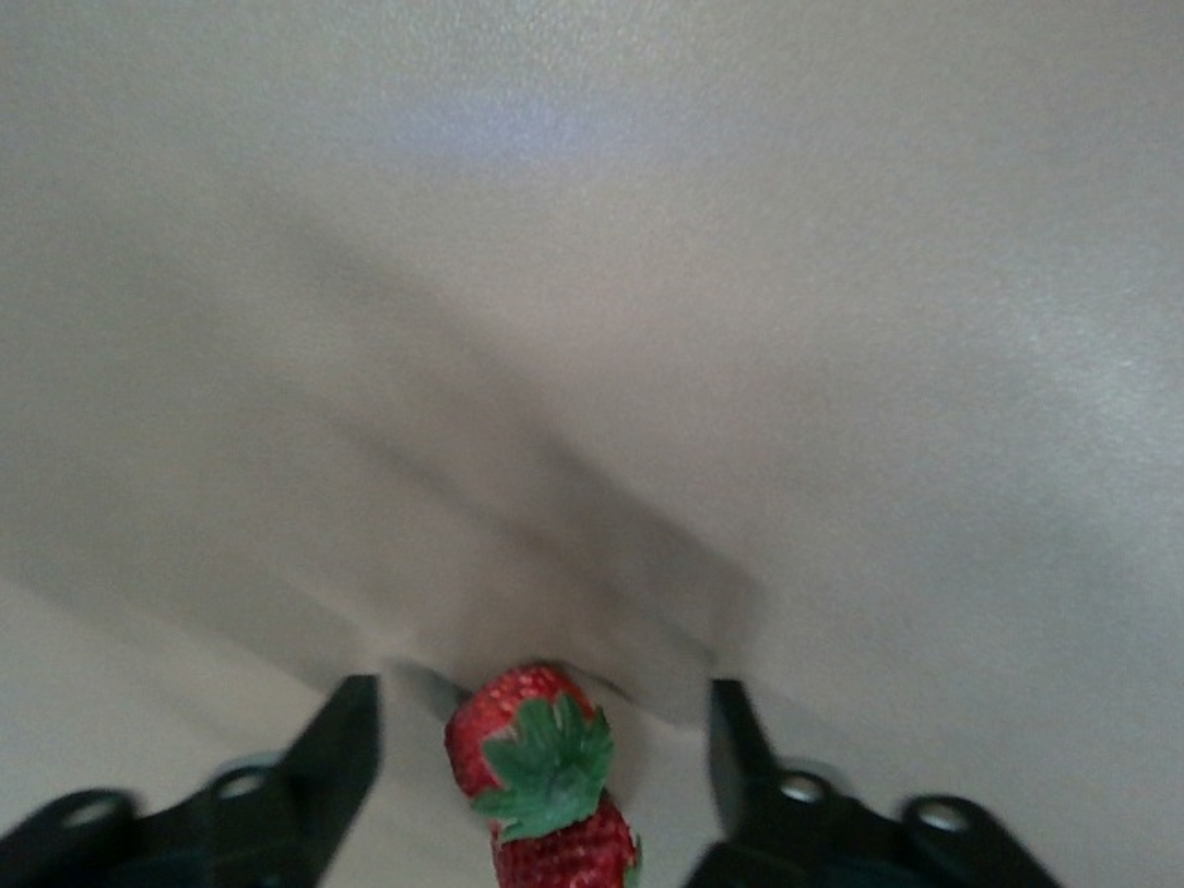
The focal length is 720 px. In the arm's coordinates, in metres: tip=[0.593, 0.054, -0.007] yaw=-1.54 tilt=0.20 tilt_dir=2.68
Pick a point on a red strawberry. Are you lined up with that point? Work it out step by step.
Red strawberry: at (594, 851)
Where the gripper would land: (549, 707)
Error right in the picture: about 0.011 m
Error up in the picture: about -0.017 m
Picture right, in the arm's axes = (cos(yaw), sin(yaw)) = (cos(-1.54), sin(-1.54)) = (0.031, -1.000)
Picture up, in the arm's axes = (-sin(yaw), cos(yaw)) = (1.000, 0.031)
Move = error right * picture right + error up * picture up = 0.011 * (0.031, -1.000) + (-0.017) * (1.000, 0.031) = (-0.017, -0.012) m
New position = tip + move = (0.593, 0.054) + (-0.017, -0.012) = (0.576, 0.042) m
Distance to move = sqrt((-0.017)^2 + (-0.012)^2) = 0.021 m
Lined up (within 0.02 m)? 0.021 >= 0.02, so no
